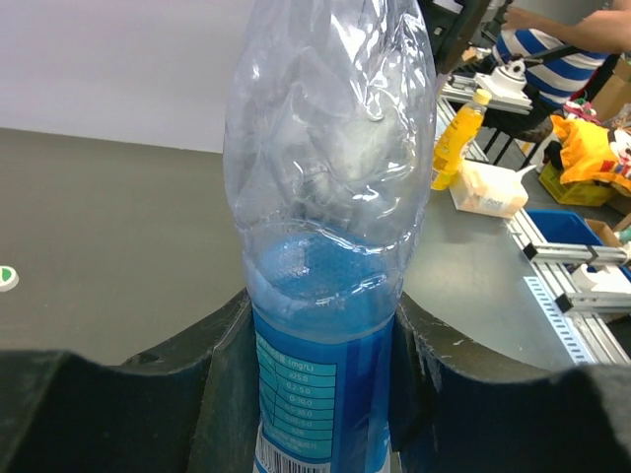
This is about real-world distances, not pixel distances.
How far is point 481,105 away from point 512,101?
69.5 centimetres

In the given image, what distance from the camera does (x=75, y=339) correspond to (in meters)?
0.452

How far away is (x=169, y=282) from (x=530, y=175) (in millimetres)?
2921

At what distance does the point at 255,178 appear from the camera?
0.094 metres

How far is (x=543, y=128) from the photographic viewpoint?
162.1 cm

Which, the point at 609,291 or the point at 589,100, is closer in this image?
the point at 609,291

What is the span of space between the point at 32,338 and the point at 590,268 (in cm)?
99.0

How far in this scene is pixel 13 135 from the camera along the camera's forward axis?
2.150ft

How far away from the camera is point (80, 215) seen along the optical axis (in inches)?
22.70

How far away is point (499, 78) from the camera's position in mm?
1311

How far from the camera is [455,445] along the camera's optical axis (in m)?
0.063

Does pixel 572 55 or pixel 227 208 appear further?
pixel 572 55

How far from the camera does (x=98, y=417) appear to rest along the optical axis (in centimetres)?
4.3

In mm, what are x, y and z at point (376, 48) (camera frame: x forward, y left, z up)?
(86, -12, 42)

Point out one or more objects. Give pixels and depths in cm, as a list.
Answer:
- bottle [325,246]: 9.0 cm

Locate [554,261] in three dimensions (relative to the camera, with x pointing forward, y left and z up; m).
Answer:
(0.790, -0.484, -0.051)

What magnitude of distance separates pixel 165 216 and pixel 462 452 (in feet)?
2.051

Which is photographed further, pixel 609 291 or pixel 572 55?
pixel 572 55
